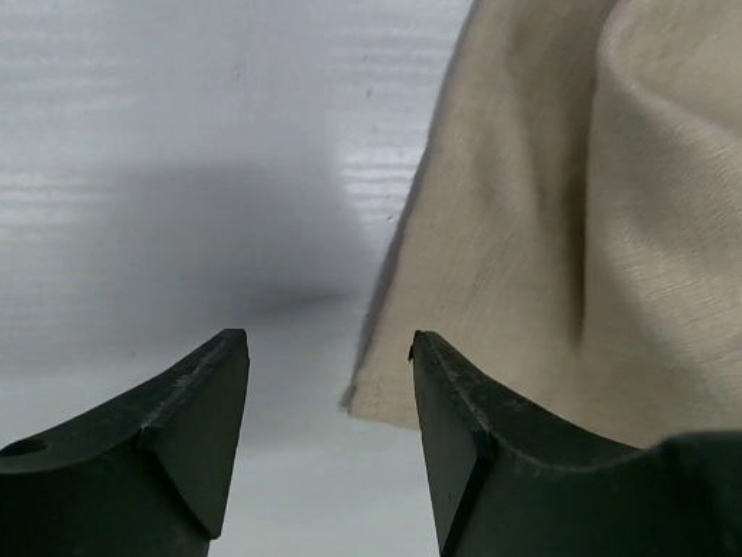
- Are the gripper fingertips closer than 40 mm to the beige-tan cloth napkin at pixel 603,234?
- No
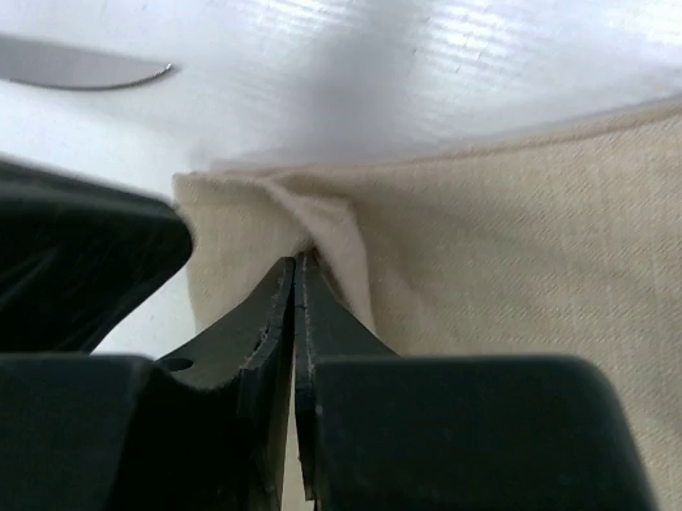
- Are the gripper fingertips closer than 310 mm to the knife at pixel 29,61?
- Yes
